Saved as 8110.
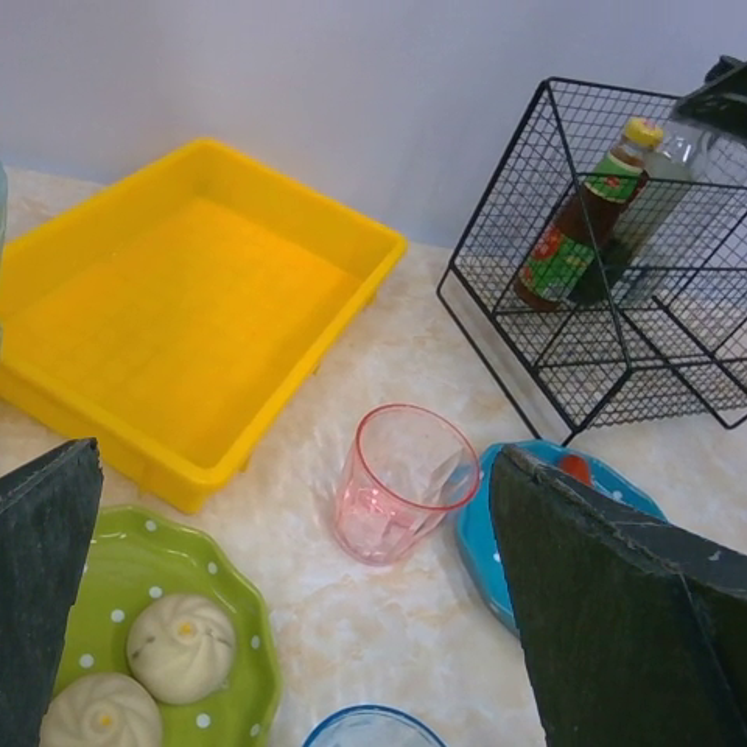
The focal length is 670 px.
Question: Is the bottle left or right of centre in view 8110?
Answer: Right

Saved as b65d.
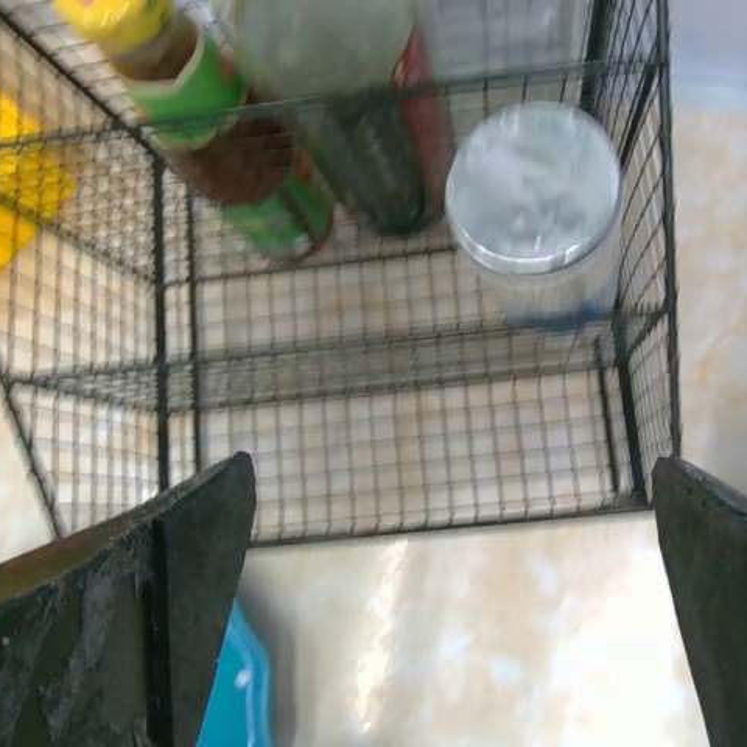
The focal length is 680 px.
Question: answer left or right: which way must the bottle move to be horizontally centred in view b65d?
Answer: Right

